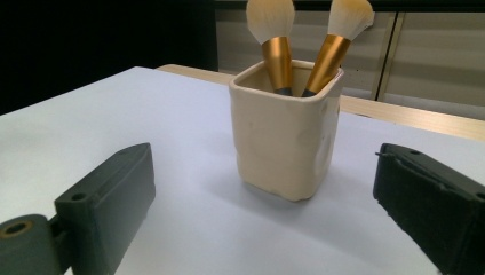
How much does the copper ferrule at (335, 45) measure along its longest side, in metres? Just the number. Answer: 0.045
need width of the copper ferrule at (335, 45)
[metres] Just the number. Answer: 0.018
